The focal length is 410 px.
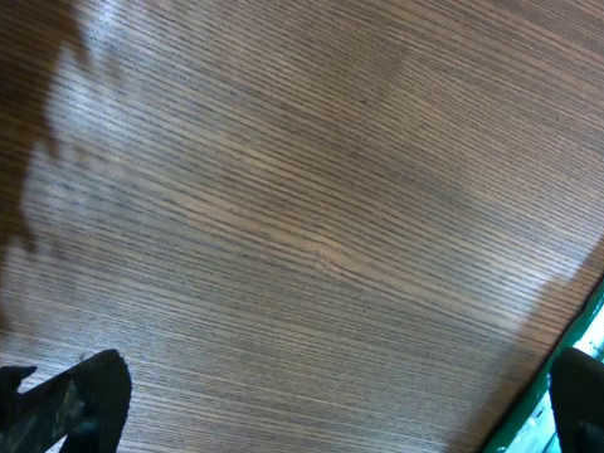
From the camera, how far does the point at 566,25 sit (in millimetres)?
173

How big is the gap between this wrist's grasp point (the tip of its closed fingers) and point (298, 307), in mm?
84

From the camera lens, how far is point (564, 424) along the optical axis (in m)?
0.08

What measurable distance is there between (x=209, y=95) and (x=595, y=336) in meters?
0.21

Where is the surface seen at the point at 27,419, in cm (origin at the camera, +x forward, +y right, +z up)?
(7.0, -4.4, -3.1)

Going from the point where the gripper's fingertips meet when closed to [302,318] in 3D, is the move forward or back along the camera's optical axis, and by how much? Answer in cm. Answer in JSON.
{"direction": "forward", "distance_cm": 8.4}

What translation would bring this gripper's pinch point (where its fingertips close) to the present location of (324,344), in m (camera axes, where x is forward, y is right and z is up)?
(0.087, 0.002, -0.018)

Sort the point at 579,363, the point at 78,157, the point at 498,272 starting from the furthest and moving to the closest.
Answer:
1. the point at 498,272
2. the point at 78,157
3. the point at 579,363

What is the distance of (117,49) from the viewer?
6.23 inches

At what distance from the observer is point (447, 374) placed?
0.19 m

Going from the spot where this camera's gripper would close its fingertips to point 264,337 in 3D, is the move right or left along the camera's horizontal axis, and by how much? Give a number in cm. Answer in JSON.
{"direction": "left", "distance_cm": 2.4}

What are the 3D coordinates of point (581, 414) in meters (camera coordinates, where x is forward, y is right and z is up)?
(0.075, 0.055, -0.037)

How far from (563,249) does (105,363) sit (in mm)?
195

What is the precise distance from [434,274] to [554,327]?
2.85 inches

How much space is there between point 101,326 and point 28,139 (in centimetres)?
7.6

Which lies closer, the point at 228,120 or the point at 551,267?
the point at 228,120

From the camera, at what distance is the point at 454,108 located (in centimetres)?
17.3

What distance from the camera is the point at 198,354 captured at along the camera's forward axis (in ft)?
0.58

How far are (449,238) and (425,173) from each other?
32mm

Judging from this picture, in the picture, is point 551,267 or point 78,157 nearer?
point 78,157

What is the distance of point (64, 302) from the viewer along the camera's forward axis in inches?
6.64

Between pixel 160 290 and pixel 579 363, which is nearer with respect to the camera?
pixel 579 363

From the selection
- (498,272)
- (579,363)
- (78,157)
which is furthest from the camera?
(498,272)

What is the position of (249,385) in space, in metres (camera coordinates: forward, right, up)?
(0.181, -0.022, -0.070)

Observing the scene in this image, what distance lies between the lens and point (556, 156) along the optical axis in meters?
0.18

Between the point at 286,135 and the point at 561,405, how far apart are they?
0.13 m

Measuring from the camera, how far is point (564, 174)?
0.18 meters
